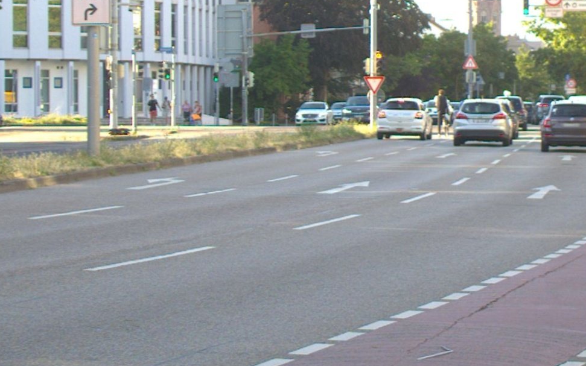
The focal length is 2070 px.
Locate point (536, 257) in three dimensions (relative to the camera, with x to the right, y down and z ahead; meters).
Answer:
(2.26, 0.69, 19.27)

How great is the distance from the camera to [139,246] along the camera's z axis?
784 inches

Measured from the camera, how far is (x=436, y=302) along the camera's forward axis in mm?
14956

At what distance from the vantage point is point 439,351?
12.1m

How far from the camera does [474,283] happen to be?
1655 centimetres

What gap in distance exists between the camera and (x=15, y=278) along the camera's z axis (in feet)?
52.9

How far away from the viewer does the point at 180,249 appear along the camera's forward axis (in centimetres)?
1946

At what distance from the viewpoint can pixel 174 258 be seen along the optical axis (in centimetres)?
1850

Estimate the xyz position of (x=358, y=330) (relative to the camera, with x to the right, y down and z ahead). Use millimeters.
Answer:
(413, 927, 13146)

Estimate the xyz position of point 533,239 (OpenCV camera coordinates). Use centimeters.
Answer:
(255, 59, 2205)

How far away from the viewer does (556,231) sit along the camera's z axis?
23082mm

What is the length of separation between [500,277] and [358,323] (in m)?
3.89

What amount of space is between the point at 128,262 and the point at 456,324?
494cm

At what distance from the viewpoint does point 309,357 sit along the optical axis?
11.7 meters

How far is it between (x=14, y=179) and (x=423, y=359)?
62.3ft
